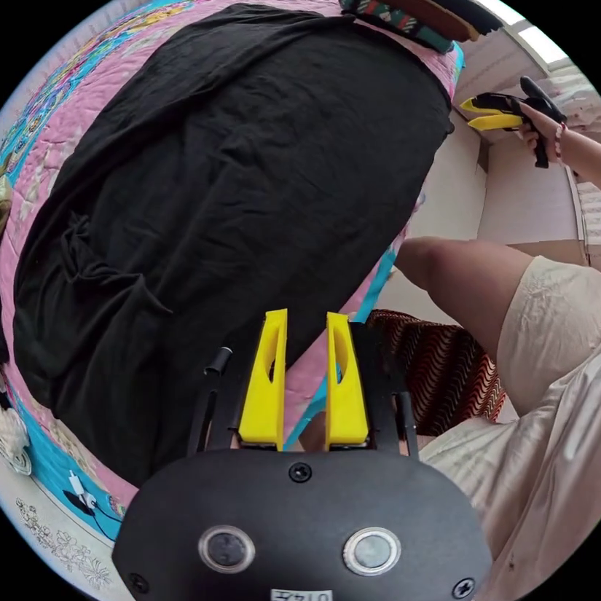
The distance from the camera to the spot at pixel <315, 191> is 21.6 cm.
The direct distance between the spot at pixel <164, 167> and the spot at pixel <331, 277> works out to 25.2 cm.
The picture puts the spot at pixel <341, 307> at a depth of 22.5 cm.
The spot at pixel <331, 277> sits 22.2 cm from the camera.
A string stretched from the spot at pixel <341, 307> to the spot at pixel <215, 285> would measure 13.6 cm.
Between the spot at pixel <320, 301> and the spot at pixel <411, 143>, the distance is 29.4 cm.
